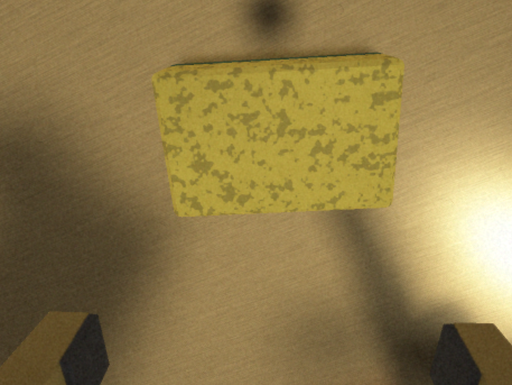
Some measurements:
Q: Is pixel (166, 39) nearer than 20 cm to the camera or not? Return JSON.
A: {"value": true}
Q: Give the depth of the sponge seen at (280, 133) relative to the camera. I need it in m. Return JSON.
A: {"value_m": 0.139}
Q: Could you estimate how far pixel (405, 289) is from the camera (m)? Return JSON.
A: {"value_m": 0.203}
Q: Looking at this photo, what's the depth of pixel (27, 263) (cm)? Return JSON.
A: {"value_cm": 20.3}
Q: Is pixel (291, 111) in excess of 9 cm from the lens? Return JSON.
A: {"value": true}
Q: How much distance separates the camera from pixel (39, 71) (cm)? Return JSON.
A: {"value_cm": 16.1}
